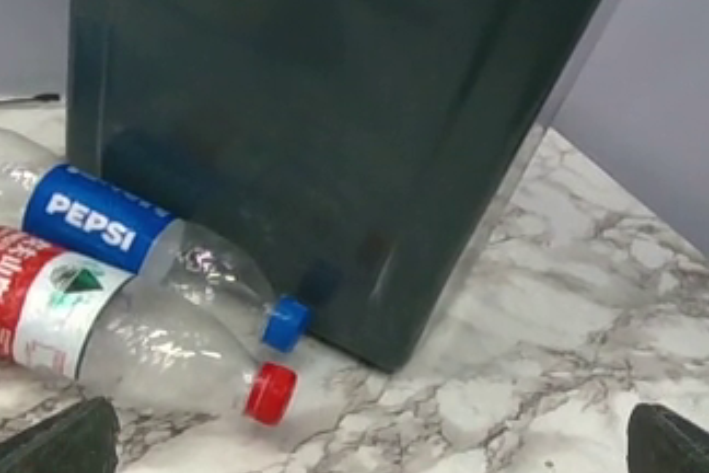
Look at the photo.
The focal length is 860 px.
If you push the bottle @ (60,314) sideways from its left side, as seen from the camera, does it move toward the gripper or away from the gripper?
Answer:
toward the gripper
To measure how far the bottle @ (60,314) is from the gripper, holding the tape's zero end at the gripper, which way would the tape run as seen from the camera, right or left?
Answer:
left
